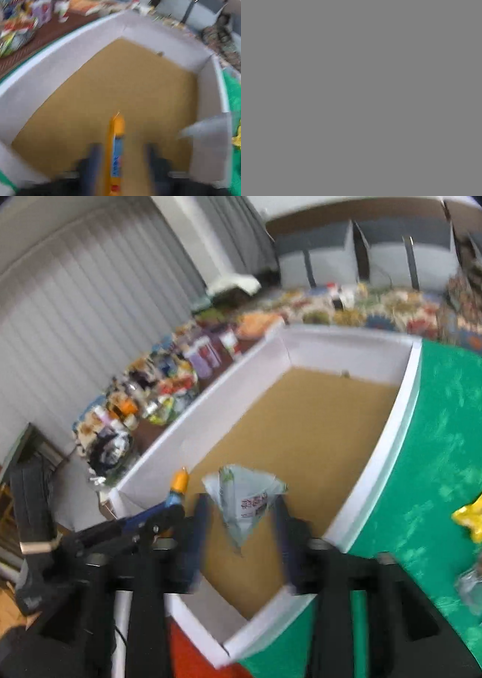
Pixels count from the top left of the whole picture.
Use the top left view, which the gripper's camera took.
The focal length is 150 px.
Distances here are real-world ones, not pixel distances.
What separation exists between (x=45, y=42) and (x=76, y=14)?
1.085ft

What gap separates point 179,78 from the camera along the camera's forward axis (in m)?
0.400

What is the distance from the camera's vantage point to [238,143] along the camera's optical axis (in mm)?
282

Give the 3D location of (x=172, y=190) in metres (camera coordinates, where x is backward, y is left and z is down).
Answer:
(-0.064, -0.028, 0.049)

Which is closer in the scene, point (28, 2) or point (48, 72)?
point (48, 72)

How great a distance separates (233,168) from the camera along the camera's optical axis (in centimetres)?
25.0

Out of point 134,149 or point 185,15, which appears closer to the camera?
point 134,149

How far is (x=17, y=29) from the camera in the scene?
0.402m

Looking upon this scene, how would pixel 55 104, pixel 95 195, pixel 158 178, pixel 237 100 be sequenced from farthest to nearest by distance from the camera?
1. pixel 237 100
2. pixel 55 104
3. pixel 95 195
4. pixel 158 178

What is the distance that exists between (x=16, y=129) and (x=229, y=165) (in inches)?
12.69

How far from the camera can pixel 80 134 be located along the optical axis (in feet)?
0.751

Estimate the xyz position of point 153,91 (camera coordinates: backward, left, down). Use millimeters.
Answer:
(-336, -76, -15)

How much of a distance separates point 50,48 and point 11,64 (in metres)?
0.321

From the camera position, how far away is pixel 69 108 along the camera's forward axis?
254 millimetres

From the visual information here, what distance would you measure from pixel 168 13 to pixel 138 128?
1188 millimetres

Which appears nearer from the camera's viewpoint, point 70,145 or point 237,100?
point 70,145

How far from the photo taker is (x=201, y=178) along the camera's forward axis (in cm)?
18.0

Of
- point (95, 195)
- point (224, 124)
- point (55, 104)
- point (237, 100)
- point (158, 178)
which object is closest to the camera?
point (158, 178)

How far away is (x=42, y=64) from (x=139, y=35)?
328 millimetres

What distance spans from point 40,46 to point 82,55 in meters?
0.306

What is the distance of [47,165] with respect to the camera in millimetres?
182

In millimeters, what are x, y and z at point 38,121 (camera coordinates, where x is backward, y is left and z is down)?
(-221, 139, 37)

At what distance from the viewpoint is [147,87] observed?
33.9 centimetres
